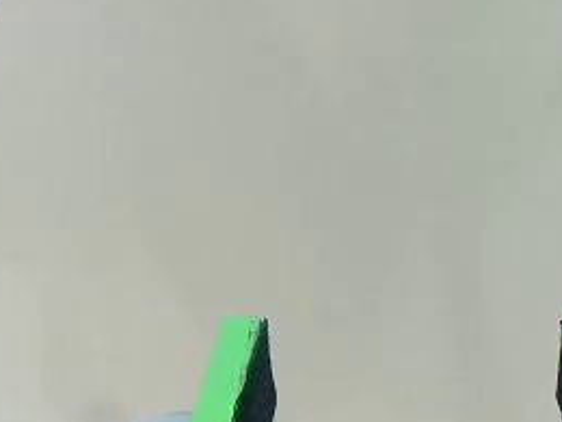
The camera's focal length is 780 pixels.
Q1. What depth would a depth sensor at the camera report for the spot at column 316, row 295?
A1. Depth: 33.5 centimetres.

Q2. Not the pixel distance, the real one: how far is the spot at column 305, row 239 from the spot at column 111, row 193?
A2. Best guess: 9.6 centimetres.

Q3. How far is the spot at column 327, row 286 from where the picture was taken?
A3. The spot at column 327, row 286 sits about 33.6 centimetres away.

Q4. For this image, is the spot at column 111, row 193 less than 17 centimetres away from the camera? (yes/no)
A4. No.

Q5. The spot at column 70, row 390: less than 20 centimetres from camera? (yes/no)
A5. No.

Q6. Is the spot at column 305, row 239 out past 54 centimetres from the camera? (yes/no)
A6. No.

Q7. What's the straight distance from the spot at column 70, row 390 over to the spot at column 277, row 226?
A7. 11.8 centimetres or so.

